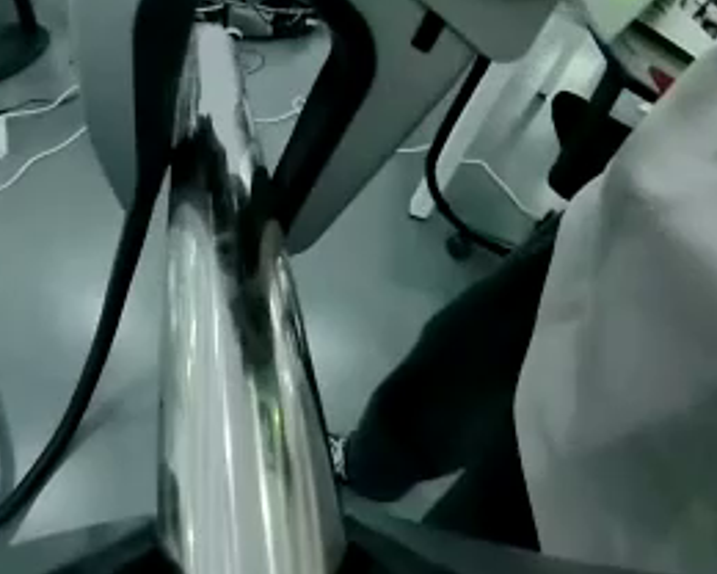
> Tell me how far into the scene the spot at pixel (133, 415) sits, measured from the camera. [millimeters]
803mm
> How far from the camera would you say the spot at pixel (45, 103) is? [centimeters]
119.4cm
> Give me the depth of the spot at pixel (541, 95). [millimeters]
2142mm
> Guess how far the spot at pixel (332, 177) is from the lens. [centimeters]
13.7cm
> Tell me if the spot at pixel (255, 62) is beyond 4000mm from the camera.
no
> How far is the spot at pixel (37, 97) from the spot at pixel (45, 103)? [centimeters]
6.6cm
